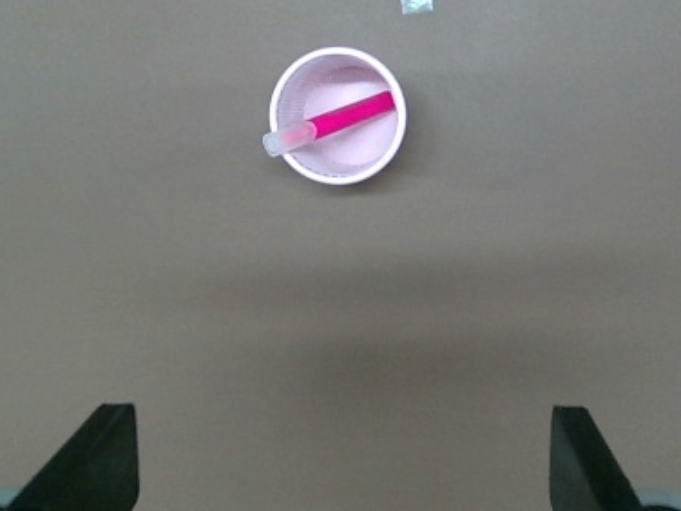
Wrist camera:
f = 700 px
- Lateral shift needed to align the end effector with the pink marker?
1: right 1.8 inches
2: left 1.8 inches
- 2
- Along the gripper's forward direction, how far do the fingertips have left to the pink marker?
1: 109.9 inches
2: 25.1 inches
3: 12.0 inches
4: 52.5 inches
- 3
